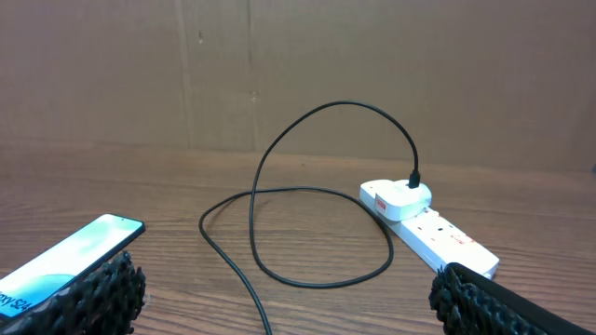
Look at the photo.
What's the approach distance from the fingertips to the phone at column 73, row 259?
19.7 cm
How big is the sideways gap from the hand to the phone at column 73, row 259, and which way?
25.8 cm left
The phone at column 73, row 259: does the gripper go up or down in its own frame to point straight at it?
down
